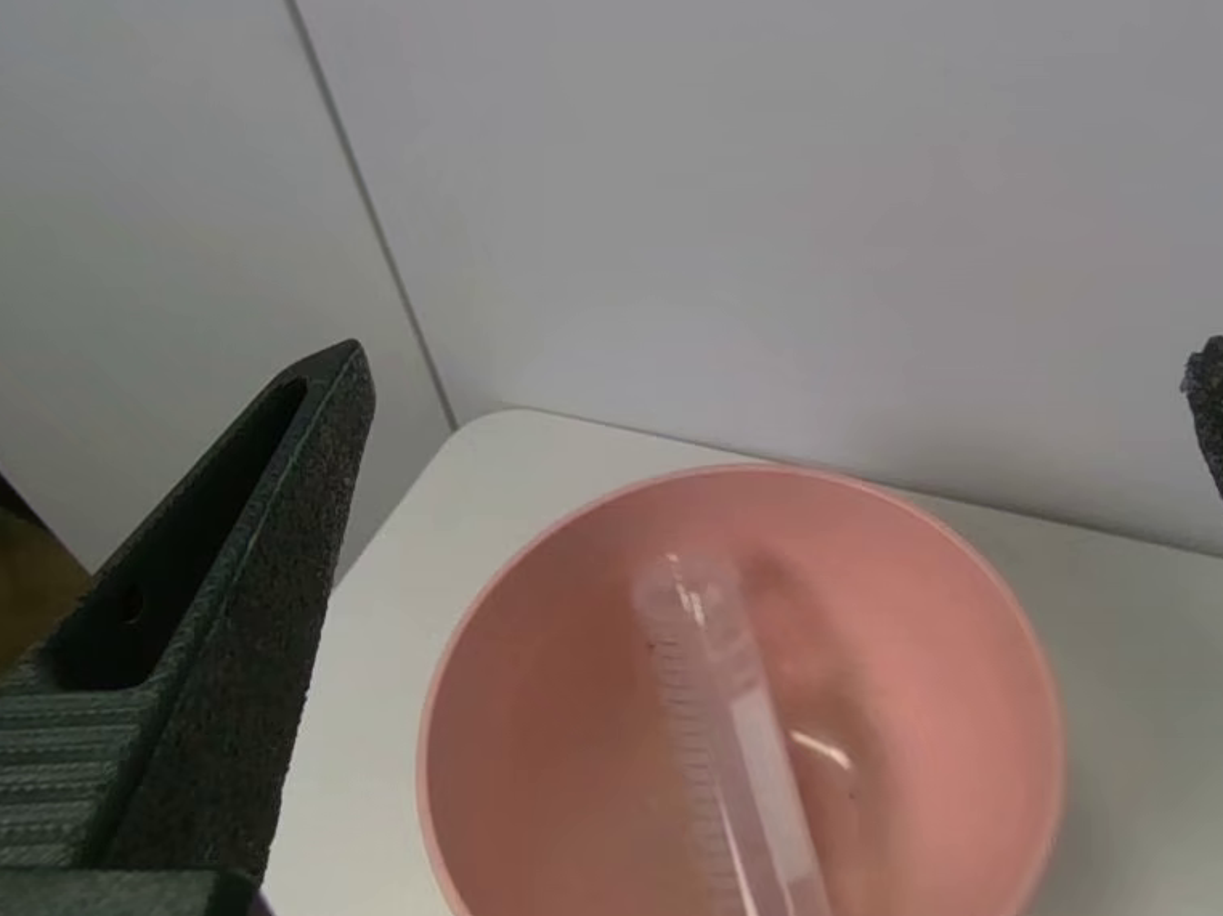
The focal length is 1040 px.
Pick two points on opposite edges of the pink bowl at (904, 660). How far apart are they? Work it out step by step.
Actual size ≈ 15.0 cm
Edges: (424, 712), (1059, 709)
Apparent size = √((1059 - 424)² + (712 - 709)²) = 635 px
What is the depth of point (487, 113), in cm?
32.3
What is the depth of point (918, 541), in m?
0.28
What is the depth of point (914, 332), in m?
0.33
